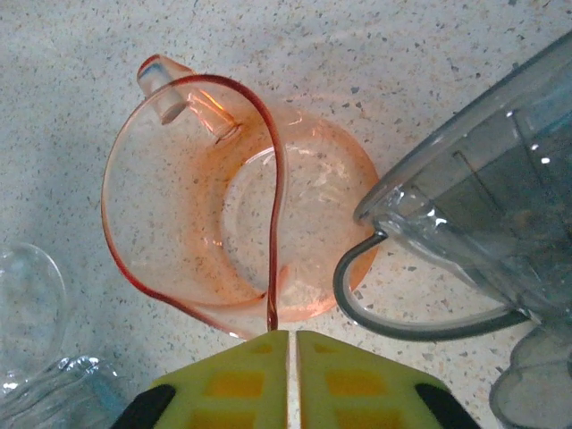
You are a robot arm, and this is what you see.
Q1. Straight-line distance, pixel <523, 340> to the orange dripper at <223, 223>?
A1. 15.6 centimeters.

Q2. i need the depth for pixel <39, 193>
A2. 28.6 centimeters.

Q3. Figure out the depth difference between the orange dripper at <223, 223> and the closer pixel <406, 308>
A3. 4.7 centimeters.

Q4. Pixel <398, 339> is how far from pixel <406, 308>?
A4. 1.4 centimeters.

Q5. Distance of pixel <16, 332> from the lens?
A5. 27.6 centimeters.

Q6. Please report the distance between the lens and pixel <131, 304>.
A6. 23.0 centimeters.

